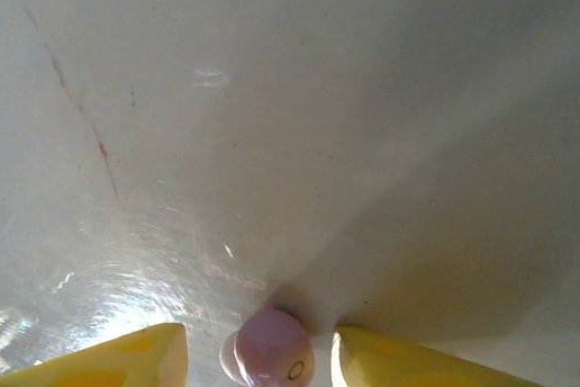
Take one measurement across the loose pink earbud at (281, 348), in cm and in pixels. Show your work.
True size ≈ 1.7 cm
Edge pixels: (245, 385), (304, 326)
Apparent size = √((304 - 245)² + (385 - 326)²) = 83 px
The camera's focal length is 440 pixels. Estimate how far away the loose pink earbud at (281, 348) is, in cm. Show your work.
Distance = focal length · true size / apparent size = 440 · 1.7 / 83 = 9.0 cm
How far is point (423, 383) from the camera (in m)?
0.07
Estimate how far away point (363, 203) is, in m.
0.07
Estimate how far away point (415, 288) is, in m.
0.07
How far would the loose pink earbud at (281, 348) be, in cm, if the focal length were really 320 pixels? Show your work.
Distance = focal length · true size / apparent size = 320 · 1.7 / 83 = 6.6 cm
